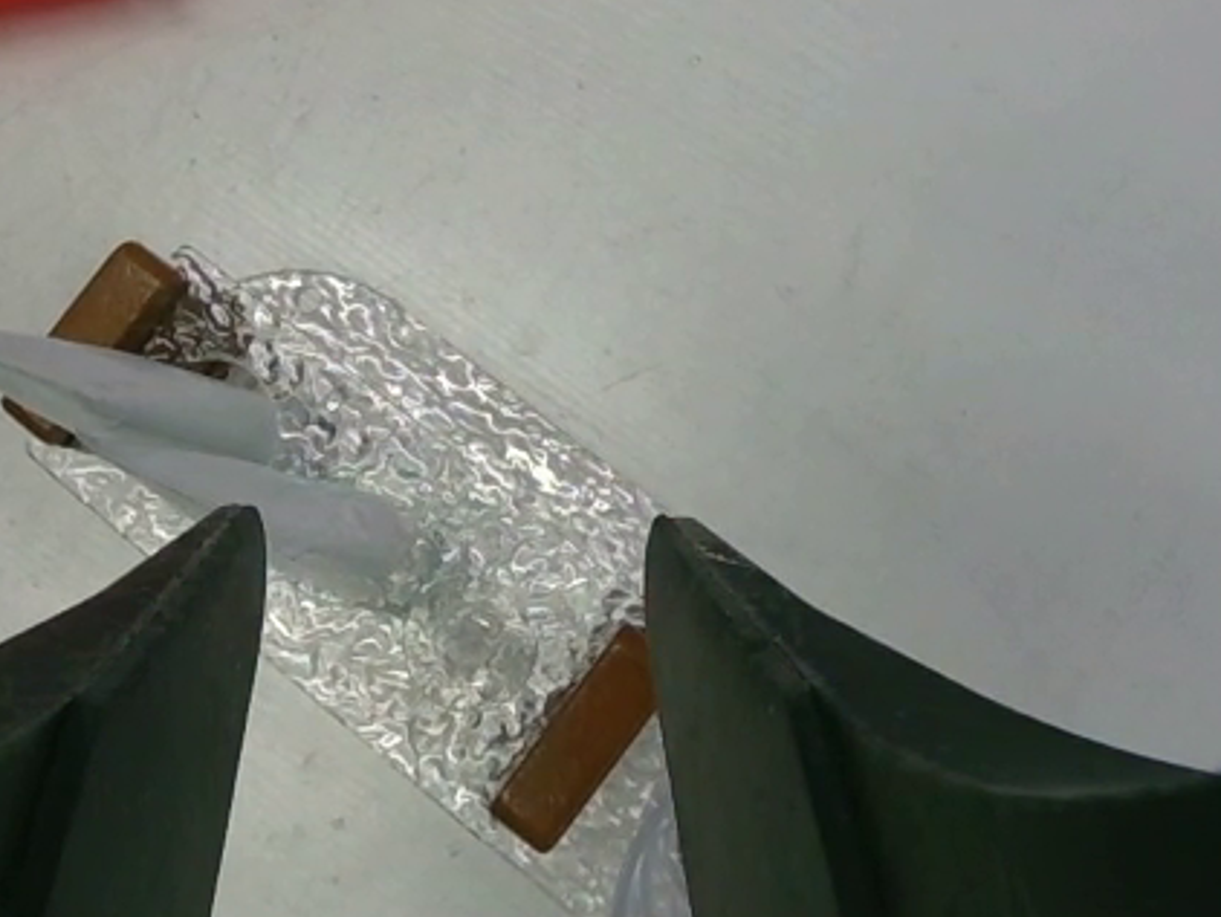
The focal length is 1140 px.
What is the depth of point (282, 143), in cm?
40.0
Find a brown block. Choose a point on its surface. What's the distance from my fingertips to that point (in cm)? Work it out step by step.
Where the fingertips would meet: pixel (449, 541), depth ≈ 14.9 cm
Brown block: pixel (597, 721), depth ≈ 28.1 cm
Forward = object depth − fingertip depth = 28.1 − 14.9 = 13.2 cm
Right of the fingertips ≈ 3.4 cm
Down from the fingertips ≈ 6.1 cm
Total distance = √(forward² + right² + down²) = √(13.2² + 3.4² + 6.1²) = 14.9 cm
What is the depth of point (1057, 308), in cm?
36.1
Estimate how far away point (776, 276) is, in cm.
37.3
